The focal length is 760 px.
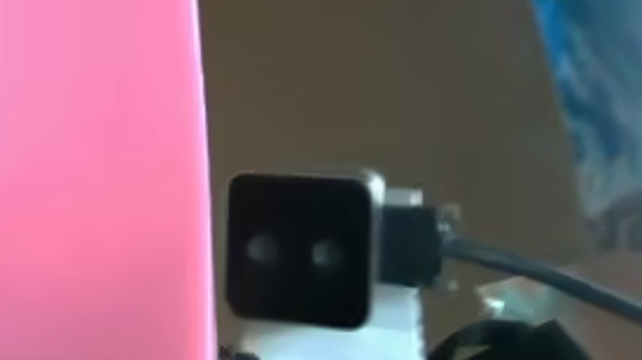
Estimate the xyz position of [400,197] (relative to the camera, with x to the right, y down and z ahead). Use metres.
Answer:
(0.020, 0.004, 0.209)

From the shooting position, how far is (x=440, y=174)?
3.089 feet

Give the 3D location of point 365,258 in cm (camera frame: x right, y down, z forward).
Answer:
(1.1, 2.0, 20.2)

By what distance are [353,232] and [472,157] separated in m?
0.762

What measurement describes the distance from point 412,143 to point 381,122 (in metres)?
0.044

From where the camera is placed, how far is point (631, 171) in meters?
2.619

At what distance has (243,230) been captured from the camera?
20.6cm

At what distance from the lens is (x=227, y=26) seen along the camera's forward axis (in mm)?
911

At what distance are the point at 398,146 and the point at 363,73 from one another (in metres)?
0.097

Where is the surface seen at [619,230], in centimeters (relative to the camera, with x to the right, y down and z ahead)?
(95.6, 15.5, 262.7)

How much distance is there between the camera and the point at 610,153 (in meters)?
2.625

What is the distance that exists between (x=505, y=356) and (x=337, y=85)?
676 mm

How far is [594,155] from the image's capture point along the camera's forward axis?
8.619ft

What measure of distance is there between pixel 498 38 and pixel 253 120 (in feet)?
1.021

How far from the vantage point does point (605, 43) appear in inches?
102.58

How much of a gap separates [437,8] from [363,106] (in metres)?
0.150

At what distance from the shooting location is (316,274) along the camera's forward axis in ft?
0.666

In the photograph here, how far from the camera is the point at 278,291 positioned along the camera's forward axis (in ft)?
0.668
